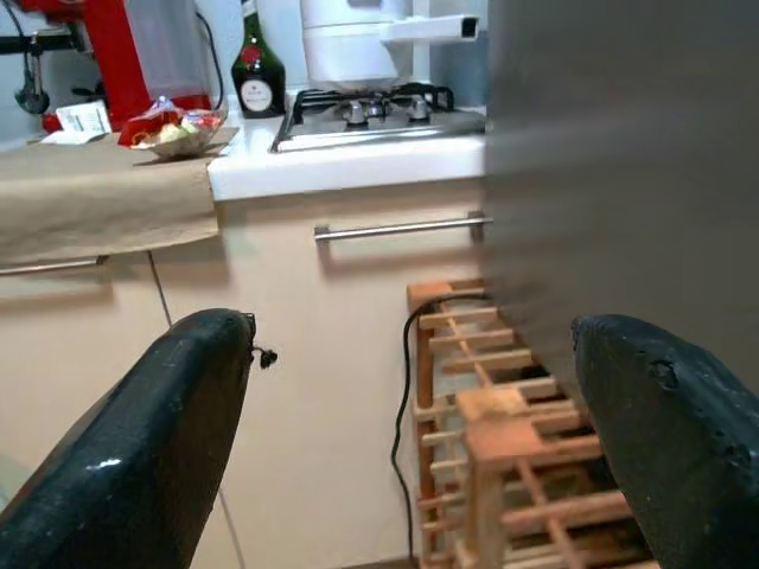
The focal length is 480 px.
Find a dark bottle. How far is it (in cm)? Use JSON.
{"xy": [256, 70], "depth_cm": 85.5}
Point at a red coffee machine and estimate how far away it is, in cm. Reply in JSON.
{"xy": [144, 42], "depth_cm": 74.3}
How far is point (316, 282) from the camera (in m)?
0.567
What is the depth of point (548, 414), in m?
0.363
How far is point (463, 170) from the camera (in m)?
0.523
